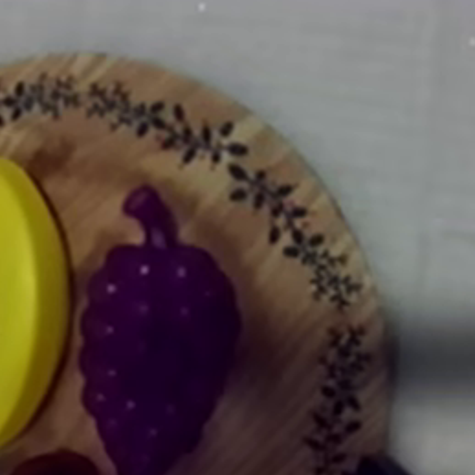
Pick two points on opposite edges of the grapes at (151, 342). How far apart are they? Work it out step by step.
Real size ≈ 6.8 cm
Edges: (83, 312), (228, 378)
Size in pixels = √((228 - 83)² + (378 - 312)²) = 159 px
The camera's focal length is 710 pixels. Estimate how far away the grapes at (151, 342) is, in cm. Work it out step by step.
Depth = focal length × real size / size in pixels = 710 × 6.8 / 159 = 30.4 cm
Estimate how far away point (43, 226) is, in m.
0.32
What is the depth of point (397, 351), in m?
0.32
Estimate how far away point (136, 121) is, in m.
0.32
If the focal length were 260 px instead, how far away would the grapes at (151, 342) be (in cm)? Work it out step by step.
Depth = focal length × real size / size in pixels = 260 × 6.8 / 159 = 11.1 cm
